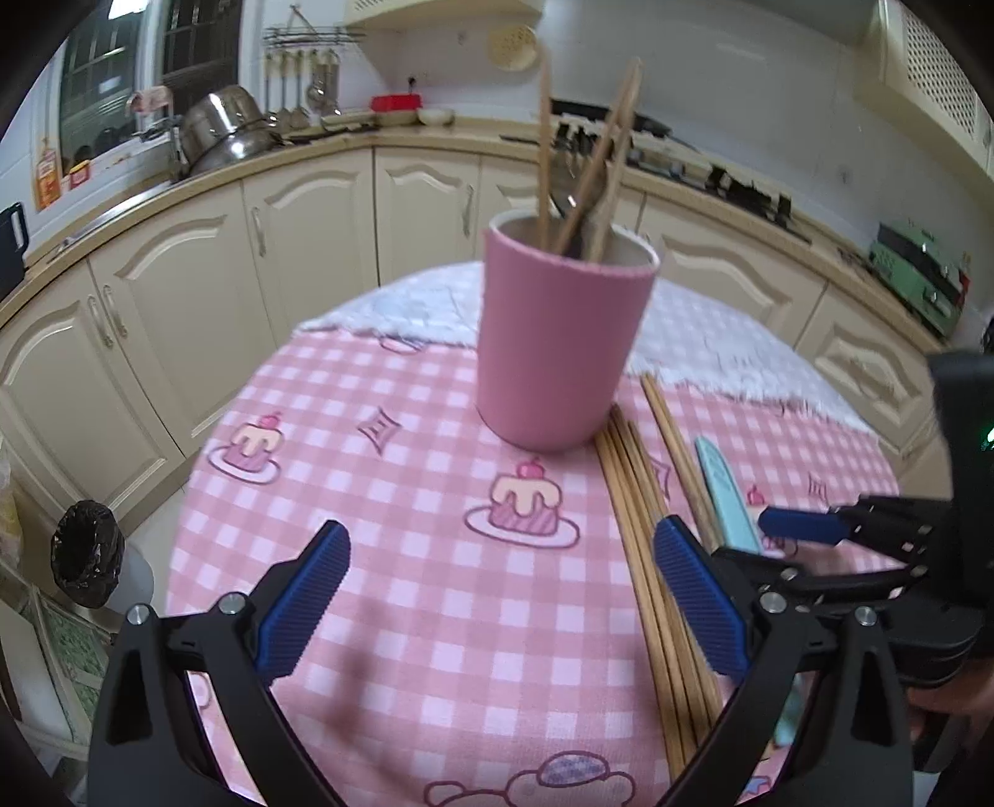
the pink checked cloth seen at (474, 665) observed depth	5.1 inches
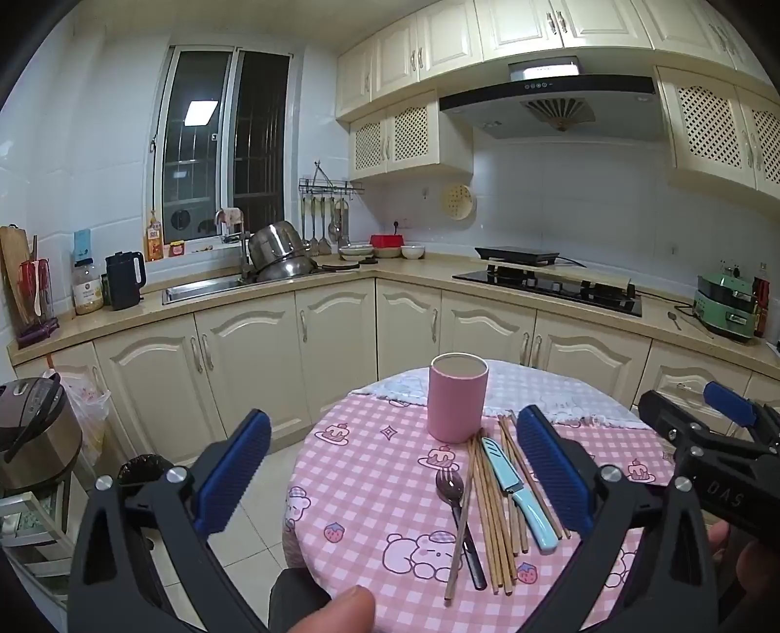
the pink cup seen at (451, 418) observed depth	15.4 inches
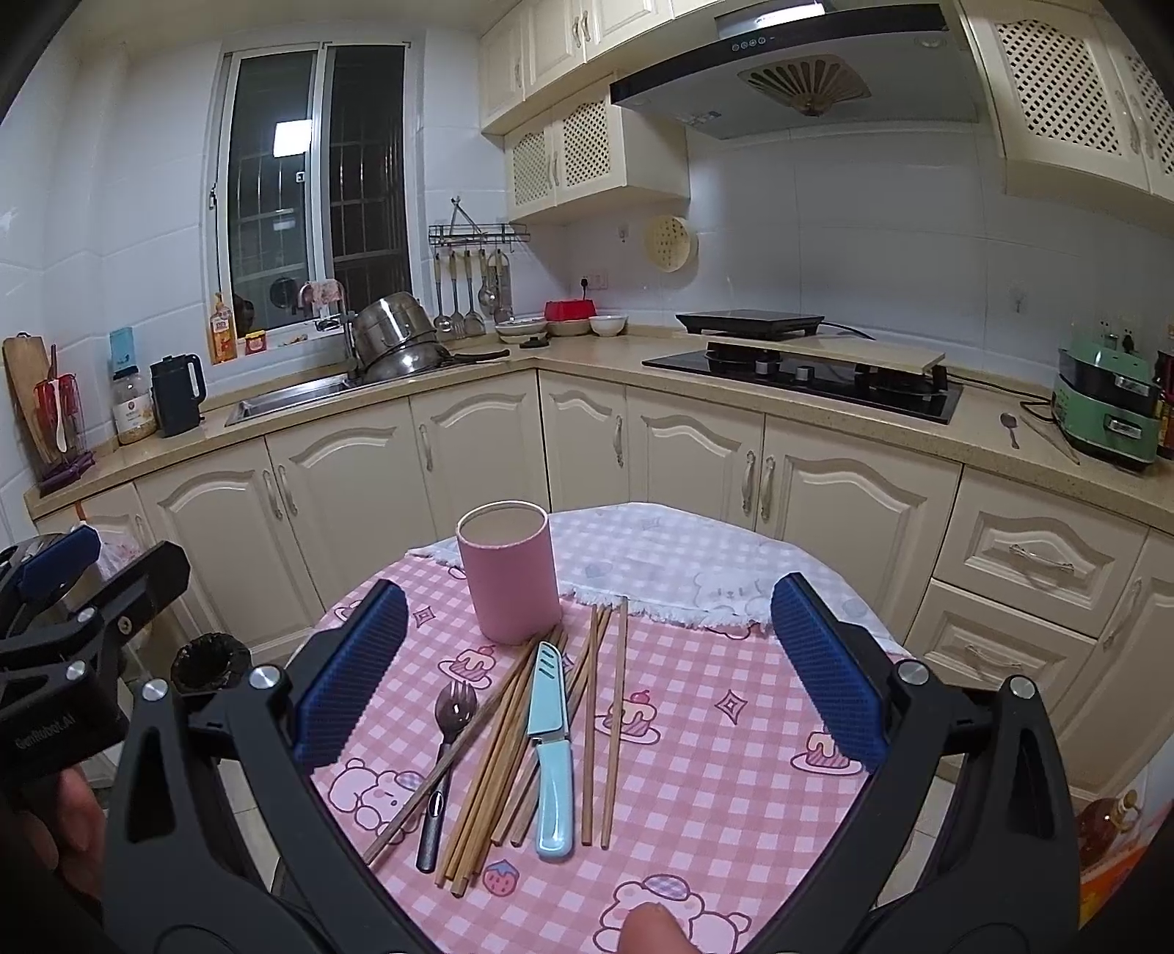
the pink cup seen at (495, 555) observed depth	13.7 inches
